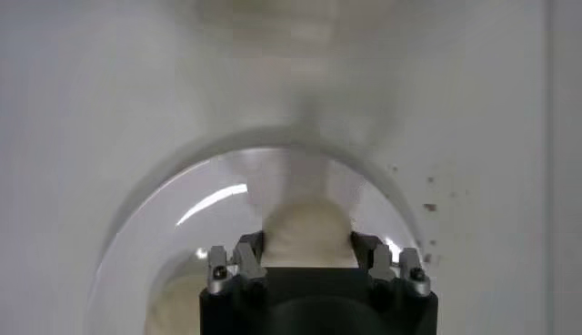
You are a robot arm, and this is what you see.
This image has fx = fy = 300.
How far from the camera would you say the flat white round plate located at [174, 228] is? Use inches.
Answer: The depth is 10.8 in.
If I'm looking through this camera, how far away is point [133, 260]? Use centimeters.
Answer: Roughly 26.7 cm.
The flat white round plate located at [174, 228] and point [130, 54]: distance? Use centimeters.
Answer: Close to 17.3 cm.
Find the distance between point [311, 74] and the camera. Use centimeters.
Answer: Close to 30.8 cm.
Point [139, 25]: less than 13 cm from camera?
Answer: Nope
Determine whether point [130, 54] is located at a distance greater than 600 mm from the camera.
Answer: Nope
